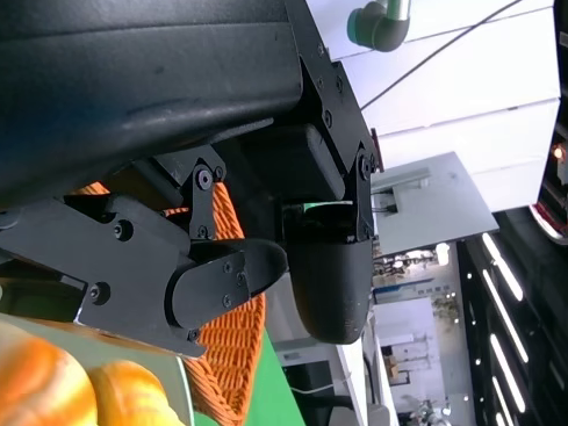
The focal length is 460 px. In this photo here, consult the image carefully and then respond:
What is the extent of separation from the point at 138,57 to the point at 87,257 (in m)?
0.037

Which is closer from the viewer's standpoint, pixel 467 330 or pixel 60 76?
pixel 60 76

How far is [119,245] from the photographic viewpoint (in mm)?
87

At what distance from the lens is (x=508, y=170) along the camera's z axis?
2.185 metres

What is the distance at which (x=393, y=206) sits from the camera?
152.7 cm

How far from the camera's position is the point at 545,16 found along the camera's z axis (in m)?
1.804

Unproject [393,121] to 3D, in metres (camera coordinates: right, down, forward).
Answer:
(0.492, -0.412, 2.034)

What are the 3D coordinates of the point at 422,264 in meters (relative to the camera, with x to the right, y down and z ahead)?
(1.585, 0.586, 5.119)

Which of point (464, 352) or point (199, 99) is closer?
point (199, 99)

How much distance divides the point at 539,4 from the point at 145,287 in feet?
7.124

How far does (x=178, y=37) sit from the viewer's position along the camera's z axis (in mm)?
69

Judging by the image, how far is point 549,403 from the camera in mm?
5092

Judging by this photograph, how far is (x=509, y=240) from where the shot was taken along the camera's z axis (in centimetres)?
521.1

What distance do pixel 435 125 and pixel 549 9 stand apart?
2.087 ft

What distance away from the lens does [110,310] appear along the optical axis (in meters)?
0.085

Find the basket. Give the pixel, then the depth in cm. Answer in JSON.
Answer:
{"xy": [238, 348], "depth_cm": 45.3}

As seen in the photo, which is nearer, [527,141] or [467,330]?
[527,141]

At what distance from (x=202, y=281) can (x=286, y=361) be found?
1.330m
